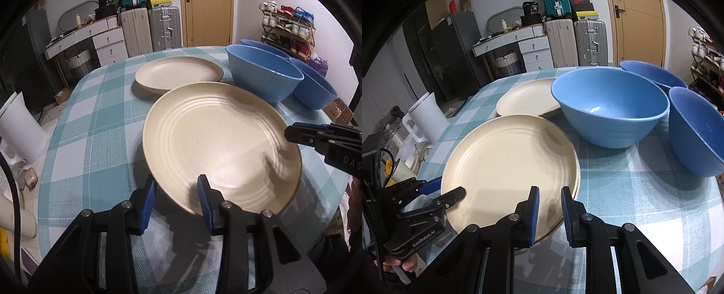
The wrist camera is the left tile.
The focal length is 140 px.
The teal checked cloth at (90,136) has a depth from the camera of 24.4cm.
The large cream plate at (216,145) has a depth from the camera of 19.4cm.
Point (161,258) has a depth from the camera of 11.7cm.
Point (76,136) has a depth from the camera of 24.8cm.
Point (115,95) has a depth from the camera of 33.3cm.
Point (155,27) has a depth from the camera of 137.0cm.
